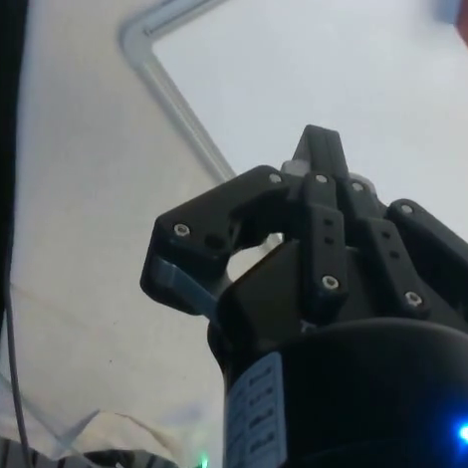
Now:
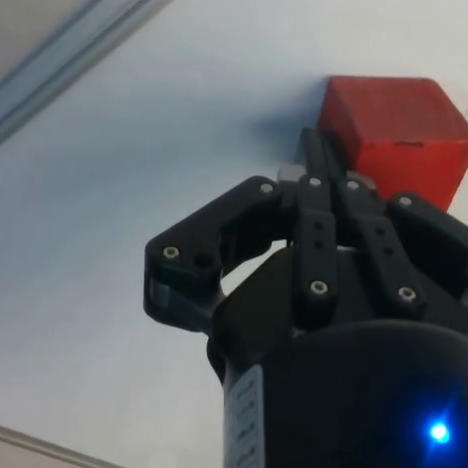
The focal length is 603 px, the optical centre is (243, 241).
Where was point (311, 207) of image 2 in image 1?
moved
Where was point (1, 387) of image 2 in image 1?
[272, 145]
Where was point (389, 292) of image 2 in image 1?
moved
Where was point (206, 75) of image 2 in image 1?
out of view
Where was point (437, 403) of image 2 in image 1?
on the gripper
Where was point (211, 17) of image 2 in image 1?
out of view
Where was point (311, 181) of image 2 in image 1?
moved
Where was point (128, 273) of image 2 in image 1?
[438, 44]
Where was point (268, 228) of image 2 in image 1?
moved
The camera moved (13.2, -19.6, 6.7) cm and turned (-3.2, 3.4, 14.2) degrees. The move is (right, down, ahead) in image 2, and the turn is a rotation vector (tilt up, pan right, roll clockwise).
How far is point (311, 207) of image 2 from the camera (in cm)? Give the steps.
In image 1: it moved, so can't triangulate
Estimated depth ≈ 17.7 cm
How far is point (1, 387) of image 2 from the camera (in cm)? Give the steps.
In image 1: (272, 145)
Lens distortion: small
With the camera's turn undone = (272, 145) rotated by (3.2, -3.4, -14.2) degrees = (208, 111)
Parallax in y = 111 - 387 = -276 px
Pixels from centre = 111 - 241 = -130 px
Depth = (focal length · move down - pixels from centre · move ahead) / parallax = (603 · (-19.6) - (-130) · 6.7) / (-276) = (-11818.8 - (-871)) / (-276) = -10947.8 / (-276) = 39.7 cm
